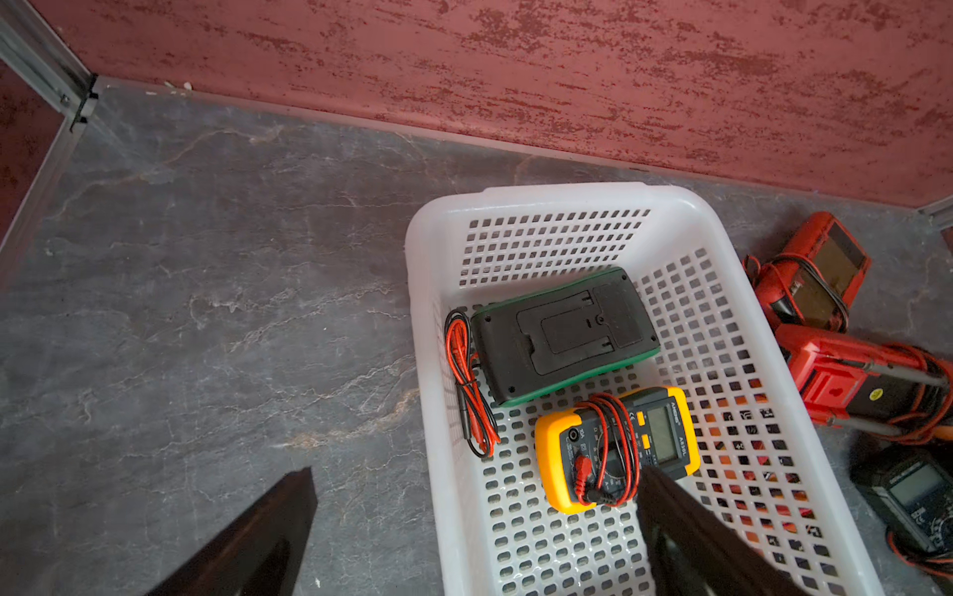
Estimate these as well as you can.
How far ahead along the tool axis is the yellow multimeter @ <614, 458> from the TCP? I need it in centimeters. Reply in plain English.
Projected onto the approach axis, the distance from the fingertips to the yellow multimeter @ <614, 458> comes to 10.9 centimeters.

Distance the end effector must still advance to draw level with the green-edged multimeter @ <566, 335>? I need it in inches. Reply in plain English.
In the gripper's forward direction, the gap from the tips to the green-edged multimeter @ <566, 335> measures 7.1 inches.

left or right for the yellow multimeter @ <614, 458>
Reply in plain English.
In this image, the yellow multimeter @ <614, 458> sits on the gripper's right.

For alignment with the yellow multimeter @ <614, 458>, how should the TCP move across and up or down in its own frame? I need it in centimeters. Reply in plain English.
The sideways and vertical offset from the gripper's axis to the yellow multimeter @ <614, 458> is 10.5 centimeters to the right and 12.5 centimeters down.

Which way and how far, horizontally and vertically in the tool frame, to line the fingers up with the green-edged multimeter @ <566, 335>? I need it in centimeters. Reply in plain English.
The alignment correction needed for the green-edged multimeter @ <566, 335> in the gripper's frame is 8.0 centimeters to the right and 7.1 centimeters down.

